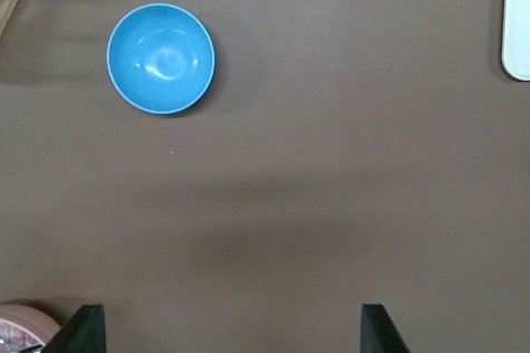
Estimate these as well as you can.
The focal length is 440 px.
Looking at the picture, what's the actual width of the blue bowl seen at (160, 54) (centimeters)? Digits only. 13.3
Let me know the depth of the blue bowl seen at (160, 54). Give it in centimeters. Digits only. 57.1
